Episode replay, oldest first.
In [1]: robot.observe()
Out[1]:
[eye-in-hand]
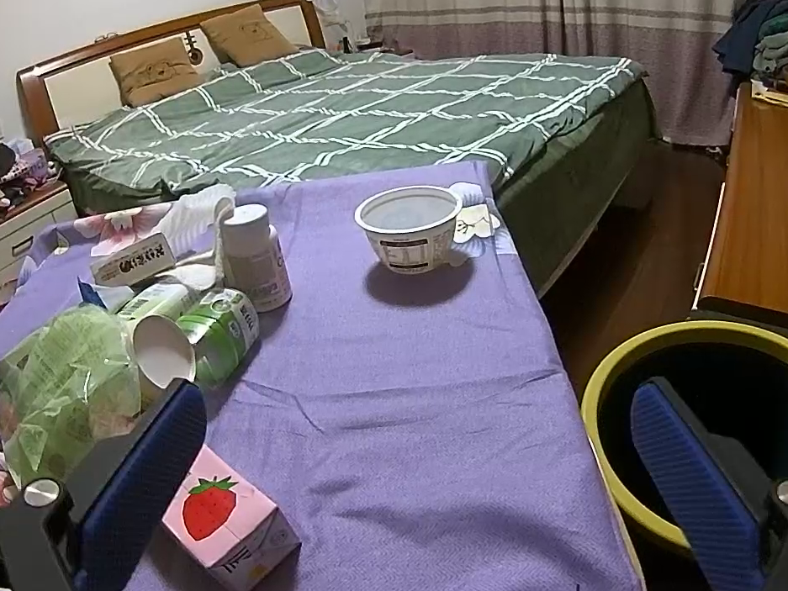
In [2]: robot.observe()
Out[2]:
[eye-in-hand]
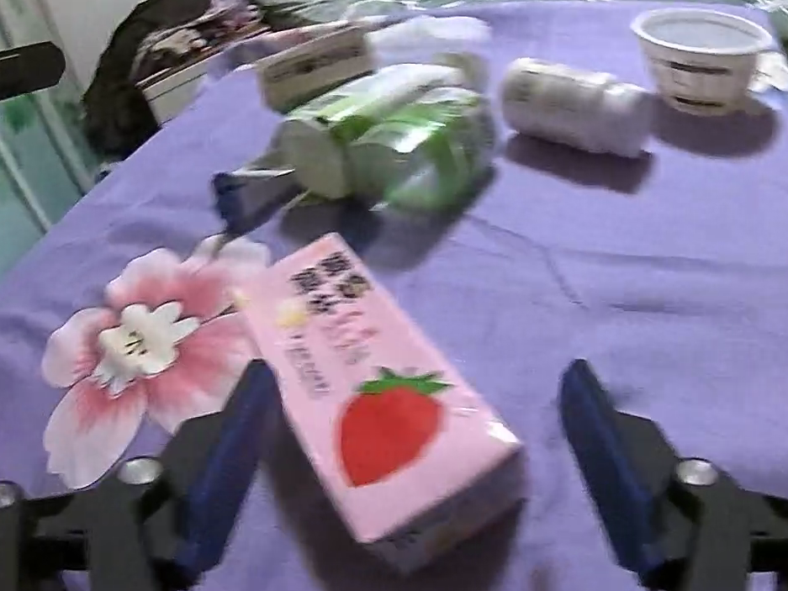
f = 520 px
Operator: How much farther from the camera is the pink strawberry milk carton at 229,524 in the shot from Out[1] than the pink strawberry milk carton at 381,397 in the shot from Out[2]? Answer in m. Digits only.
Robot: 0.062
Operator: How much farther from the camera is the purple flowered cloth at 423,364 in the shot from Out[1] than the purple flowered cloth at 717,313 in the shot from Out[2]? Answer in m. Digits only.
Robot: 0.171
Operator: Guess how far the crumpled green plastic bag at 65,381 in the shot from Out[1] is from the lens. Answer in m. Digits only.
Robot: 0.234
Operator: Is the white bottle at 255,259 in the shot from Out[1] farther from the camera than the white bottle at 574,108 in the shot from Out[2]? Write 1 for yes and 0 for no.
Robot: 1
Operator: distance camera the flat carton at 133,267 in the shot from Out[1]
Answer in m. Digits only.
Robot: 0.382
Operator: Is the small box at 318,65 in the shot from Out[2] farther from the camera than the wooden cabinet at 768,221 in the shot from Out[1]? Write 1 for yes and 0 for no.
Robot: 0
